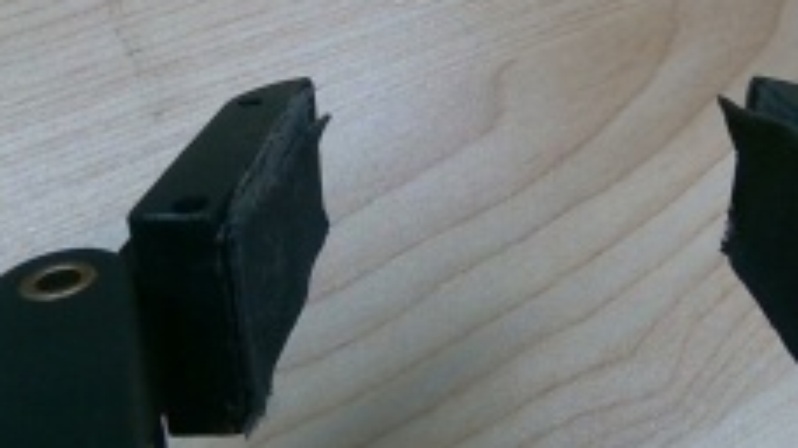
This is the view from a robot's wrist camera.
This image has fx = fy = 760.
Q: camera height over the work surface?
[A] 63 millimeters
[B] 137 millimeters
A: B
